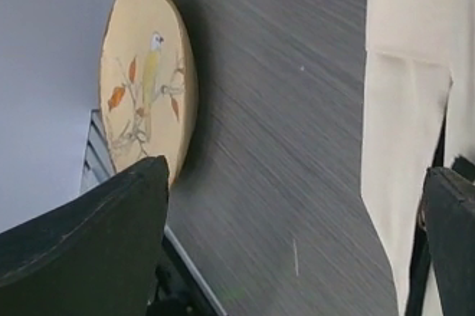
[request] Where in the image do you see a disc, and how far from the camera (in m)?
[reply] (x=146, y=96), 0.528 metres
